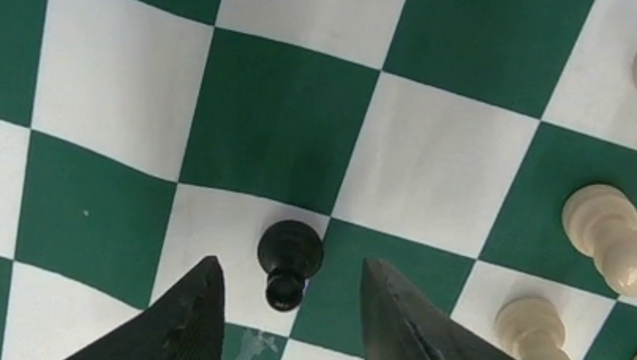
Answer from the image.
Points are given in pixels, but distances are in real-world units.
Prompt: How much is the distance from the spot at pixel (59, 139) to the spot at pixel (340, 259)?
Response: Approx. 7.2 centimetres.

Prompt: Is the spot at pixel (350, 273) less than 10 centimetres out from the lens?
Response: No.

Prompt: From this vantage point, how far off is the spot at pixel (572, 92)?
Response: Approx. 14.9 centimetres.

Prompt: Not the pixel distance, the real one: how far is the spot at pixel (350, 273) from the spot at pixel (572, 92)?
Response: Approx. 6.6 centimetres.

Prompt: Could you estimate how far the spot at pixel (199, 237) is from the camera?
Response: Approx. 16.6 centimetres.

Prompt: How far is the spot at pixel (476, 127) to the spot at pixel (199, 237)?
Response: Approx. 7.0 centimetres.

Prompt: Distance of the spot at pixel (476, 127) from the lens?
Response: Approx. 15.3 centimetres.

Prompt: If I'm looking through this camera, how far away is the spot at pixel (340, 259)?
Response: Approx. 16.7 centimetres.

